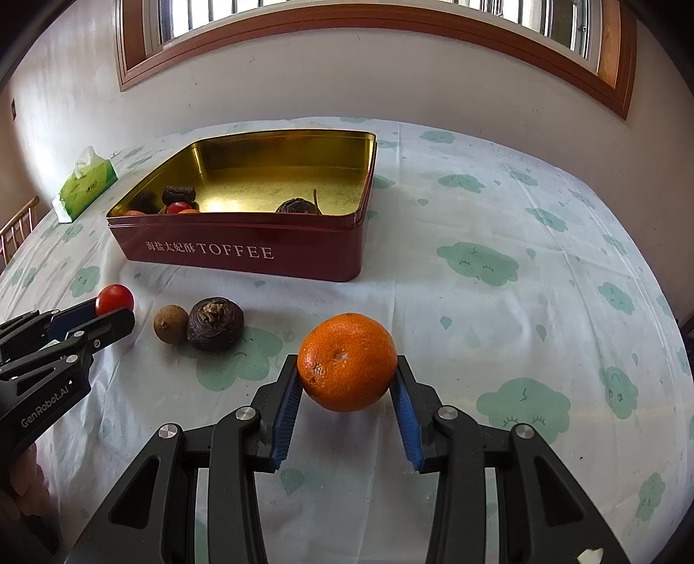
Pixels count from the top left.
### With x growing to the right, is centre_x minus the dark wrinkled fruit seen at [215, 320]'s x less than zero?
no

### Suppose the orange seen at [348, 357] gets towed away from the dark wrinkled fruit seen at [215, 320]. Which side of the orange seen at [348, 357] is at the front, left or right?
right

